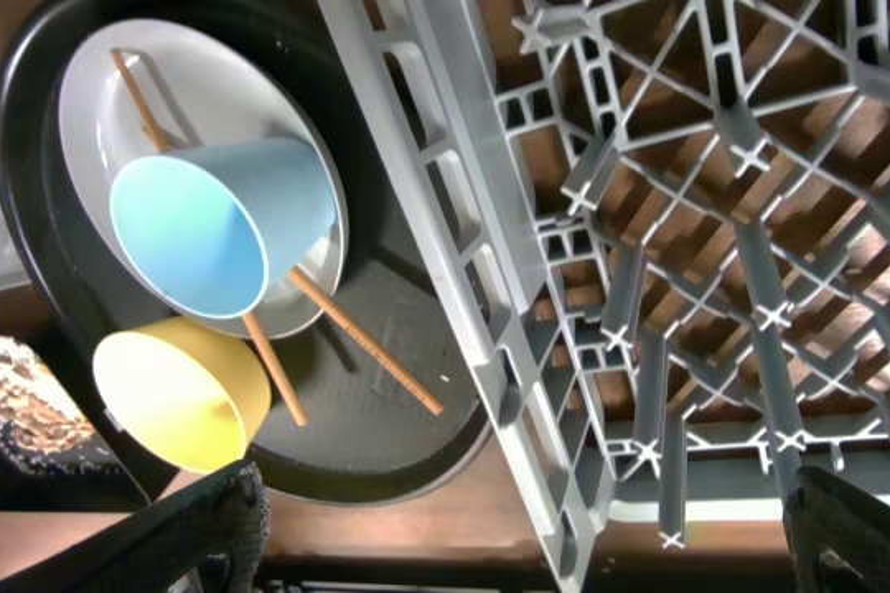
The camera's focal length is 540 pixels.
The gripper lines up with the small blue cup by moving to the left.
To place the small blue cup at the shallow black tray at (378, 452), the robot would have to move it horizontally to the right in the image.
As viewed by the camera, the gripper fingers sit, relative to the pale plate at (216, 101), on the right.
The vertical direction in the image that takes the gripper away from the pale plate at (216, 101) is down.
the depth move for the shallow black tray at (378, 452) to reach the small blue cup, relative to the camera, is closer
The answer for where the small blue cup is vertically in the image relative to the shallow black tray at (378, 452) is up.
